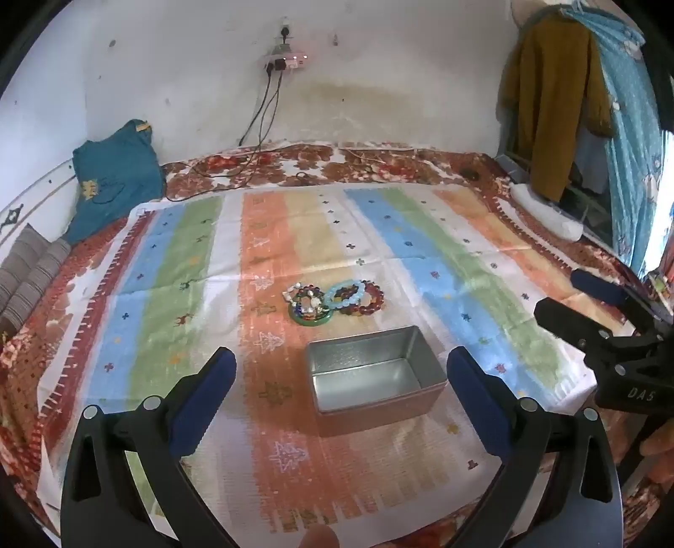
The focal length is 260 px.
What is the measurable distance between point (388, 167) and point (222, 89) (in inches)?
30.33

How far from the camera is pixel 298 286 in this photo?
1.474ft

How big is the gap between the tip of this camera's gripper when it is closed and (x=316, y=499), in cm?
20.0

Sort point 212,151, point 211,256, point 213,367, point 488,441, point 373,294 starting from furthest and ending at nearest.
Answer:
point 212,151
point 211,256
point 373,294
point 213,367
point 488,441

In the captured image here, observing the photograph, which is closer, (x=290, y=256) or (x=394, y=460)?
(x=394, y=460)

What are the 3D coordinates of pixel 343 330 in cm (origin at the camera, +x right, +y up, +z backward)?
(0.3, -8.0, -38.8)

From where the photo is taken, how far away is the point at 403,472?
217mm

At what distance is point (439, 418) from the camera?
0.27m

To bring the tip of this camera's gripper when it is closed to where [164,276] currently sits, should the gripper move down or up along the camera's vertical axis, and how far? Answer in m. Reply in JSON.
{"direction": "up", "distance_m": 0.038}

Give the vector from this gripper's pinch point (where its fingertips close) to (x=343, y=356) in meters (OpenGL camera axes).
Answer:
(0.003, -0.063, -0.182)

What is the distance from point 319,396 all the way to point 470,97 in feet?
4.66

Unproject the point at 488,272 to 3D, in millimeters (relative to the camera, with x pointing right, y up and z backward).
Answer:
(340, 14, -534)

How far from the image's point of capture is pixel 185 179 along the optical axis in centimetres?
78.4

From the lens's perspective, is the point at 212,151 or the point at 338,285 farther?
the point at 212,151

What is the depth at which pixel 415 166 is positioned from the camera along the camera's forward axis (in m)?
0.99

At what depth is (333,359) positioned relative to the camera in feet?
1.02

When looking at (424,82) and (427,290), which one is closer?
(427,290)

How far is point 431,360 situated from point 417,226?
45.8 cm

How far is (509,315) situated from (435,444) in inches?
12.24

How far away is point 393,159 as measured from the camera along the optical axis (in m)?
1.00

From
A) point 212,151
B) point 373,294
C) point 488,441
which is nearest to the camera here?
point 488,441

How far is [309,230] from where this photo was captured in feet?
1.95

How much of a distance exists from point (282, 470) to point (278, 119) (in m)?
1.13

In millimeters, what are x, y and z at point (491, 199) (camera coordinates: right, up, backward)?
(604, 315, -883)

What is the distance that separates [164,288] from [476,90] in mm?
1504

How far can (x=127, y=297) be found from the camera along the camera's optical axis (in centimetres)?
37.8

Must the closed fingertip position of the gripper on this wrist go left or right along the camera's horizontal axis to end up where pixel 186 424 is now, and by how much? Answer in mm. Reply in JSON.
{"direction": "left", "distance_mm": 51}
